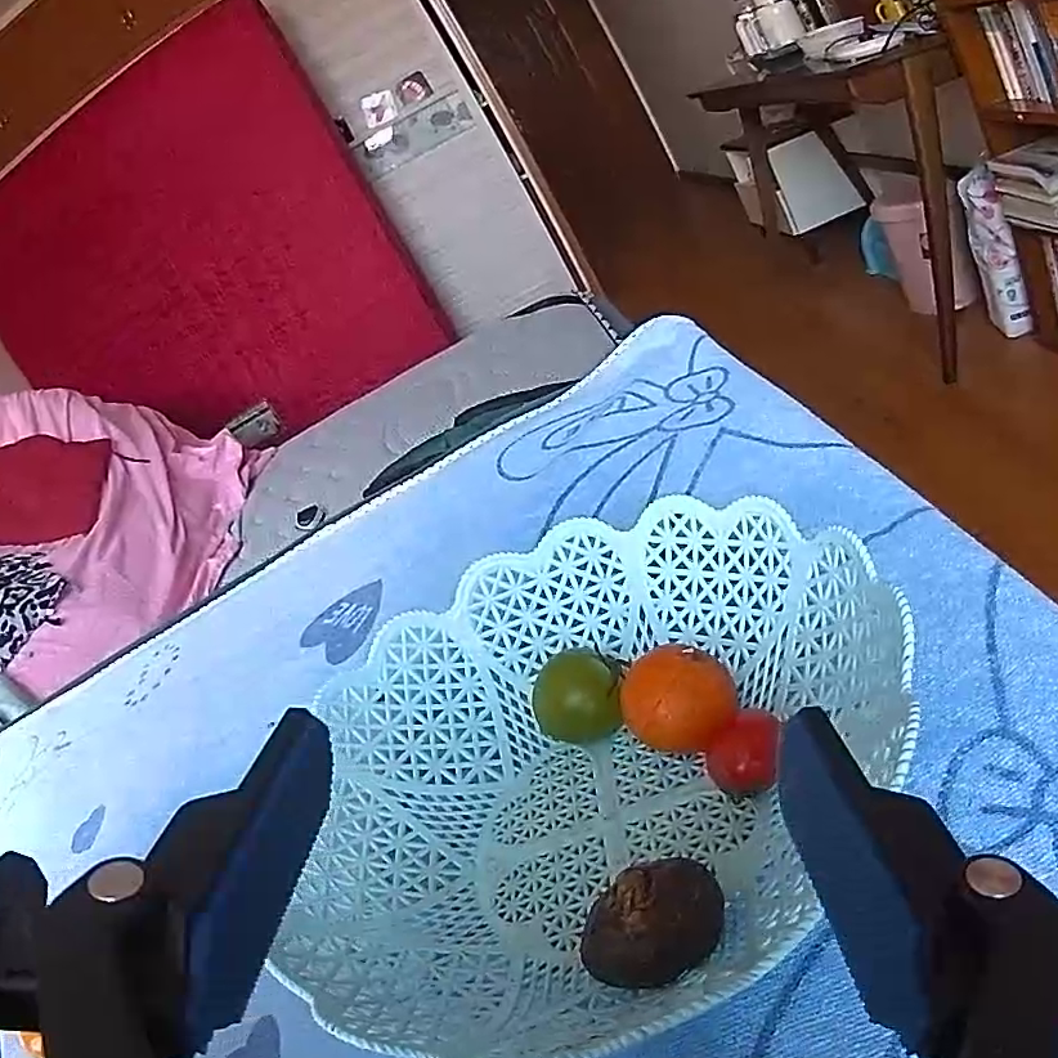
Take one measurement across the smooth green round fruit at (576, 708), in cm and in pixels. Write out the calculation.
Physical size ≈ 3.4 cm
Edges: (576, 649), (576, 743)
Size in the image = 743 - 649 = 94 px
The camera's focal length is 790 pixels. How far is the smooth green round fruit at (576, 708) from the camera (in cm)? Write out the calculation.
Depth = focal length · physical size / size in the image = 790 · 3.4 / 94 = 28.6 cm
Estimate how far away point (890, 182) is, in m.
2.197
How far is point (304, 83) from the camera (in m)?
2.649
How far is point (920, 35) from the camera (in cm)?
132.5
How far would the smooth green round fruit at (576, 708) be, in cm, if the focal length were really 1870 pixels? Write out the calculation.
Depth = focal length · physical size / size in the image = 1870 · 3.4 / 94 = 67.6 cm
